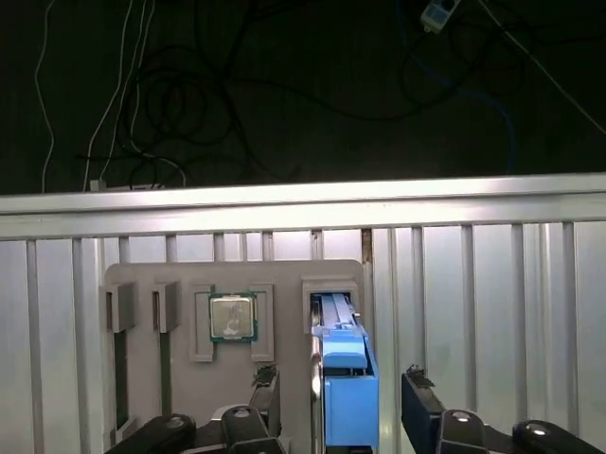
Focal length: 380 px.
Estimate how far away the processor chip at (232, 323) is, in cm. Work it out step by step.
Real span ≈ 3.6 cm
Edges: (232, 294), (232, 340)
Apparent span = 340 - 294 = 46 px
Depth = focal length × real span / apparent span = 380 × 3.6 / 46 = 29.7 cm
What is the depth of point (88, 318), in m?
0.307
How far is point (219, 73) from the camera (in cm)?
113.8
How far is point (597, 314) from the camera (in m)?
0.293
